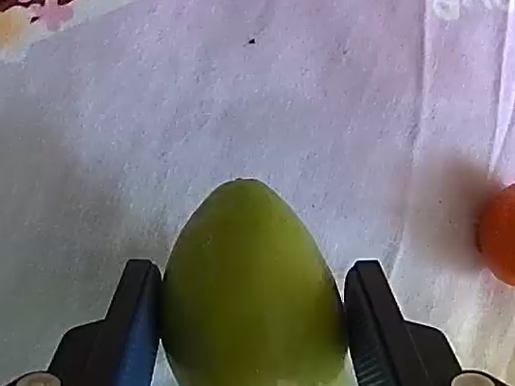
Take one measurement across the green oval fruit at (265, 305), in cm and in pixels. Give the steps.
Actual span ≈ 3.5 cm
Edge pixels: (164, 347), (332, 278)
Apparent span = √((332 − 164)² + (347 − 278)²) = 182 px
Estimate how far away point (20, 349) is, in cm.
12.5
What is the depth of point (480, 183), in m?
0.18
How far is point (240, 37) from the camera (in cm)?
16.4
